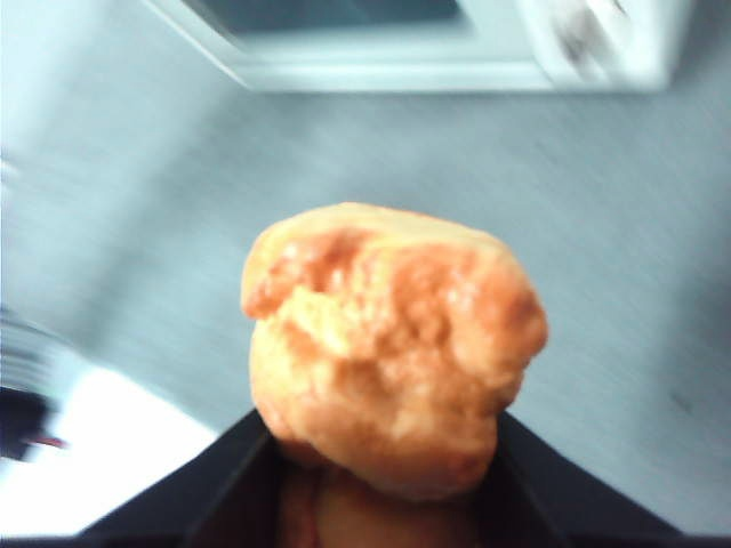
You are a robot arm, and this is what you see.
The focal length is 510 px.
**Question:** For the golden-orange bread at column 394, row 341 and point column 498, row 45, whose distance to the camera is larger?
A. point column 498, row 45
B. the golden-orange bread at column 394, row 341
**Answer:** A

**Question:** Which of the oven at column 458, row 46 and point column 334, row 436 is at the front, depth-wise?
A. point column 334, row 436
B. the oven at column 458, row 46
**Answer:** A

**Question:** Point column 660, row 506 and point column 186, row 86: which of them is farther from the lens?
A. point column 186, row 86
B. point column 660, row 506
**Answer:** A

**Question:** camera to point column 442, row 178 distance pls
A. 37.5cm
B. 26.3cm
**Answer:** A

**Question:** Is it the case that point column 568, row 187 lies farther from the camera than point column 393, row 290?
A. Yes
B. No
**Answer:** A

